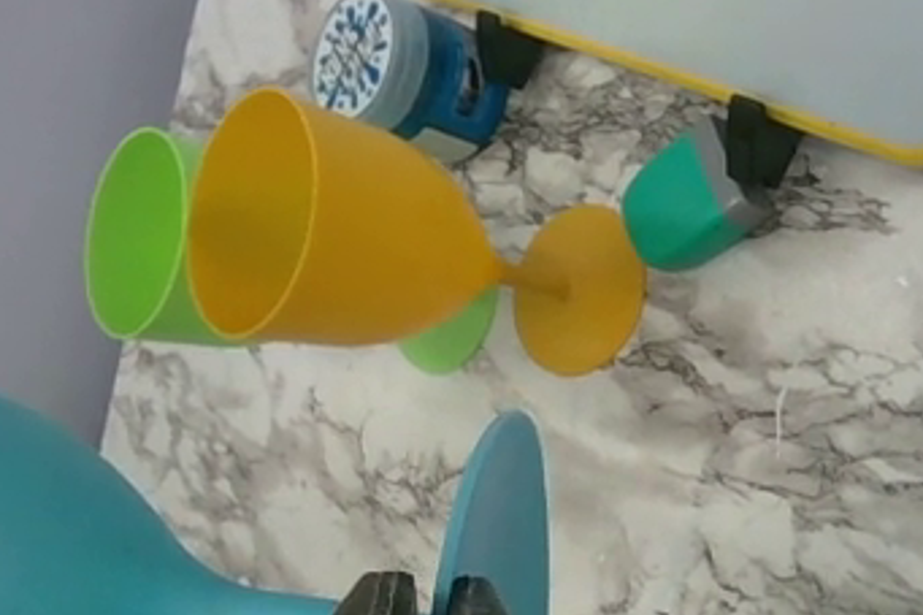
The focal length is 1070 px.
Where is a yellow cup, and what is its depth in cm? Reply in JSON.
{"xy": [328, 234], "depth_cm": 33.0}
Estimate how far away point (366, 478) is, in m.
0.567
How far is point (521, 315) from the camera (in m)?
0.488
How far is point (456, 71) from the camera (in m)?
0.480
